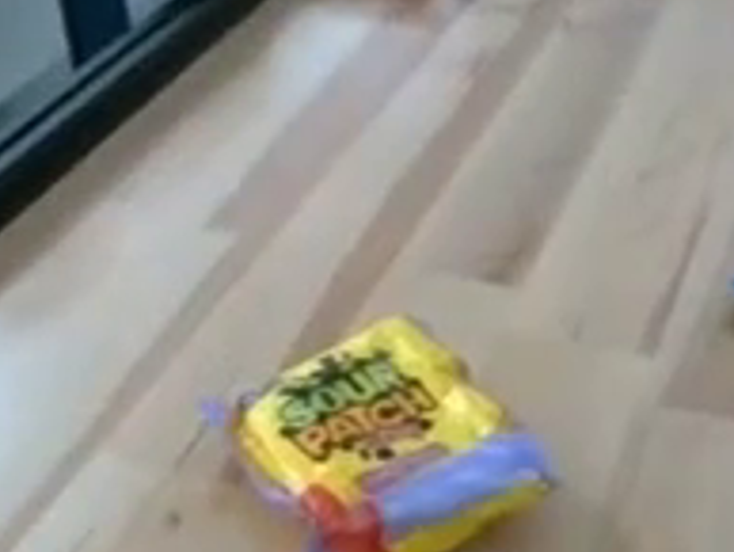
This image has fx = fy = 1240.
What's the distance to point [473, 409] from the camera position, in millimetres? Approximately 311mm
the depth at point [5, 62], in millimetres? Approximately 2848mm
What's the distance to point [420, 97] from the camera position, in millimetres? Approximately 510mm
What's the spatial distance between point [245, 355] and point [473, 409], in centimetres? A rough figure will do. Approximately 9cm
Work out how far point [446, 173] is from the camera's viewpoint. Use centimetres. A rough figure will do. Approximately 46cm
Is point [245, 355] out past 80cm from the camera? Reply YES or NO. NO
